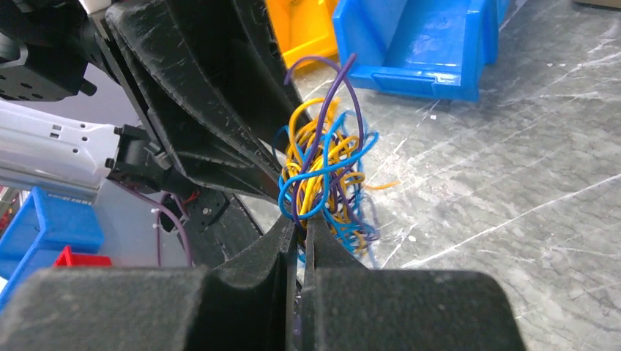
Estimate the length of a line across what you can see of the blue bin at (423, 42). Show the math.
Physical span ~ 16.8 cm
Opposite edges: (338, 50), (497, 50)
Span in pixels = 497 - 338 = 159 px
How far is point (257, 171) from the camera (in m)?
0.173
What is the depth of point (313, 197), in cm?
13.7
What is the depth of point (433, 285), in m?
0.032
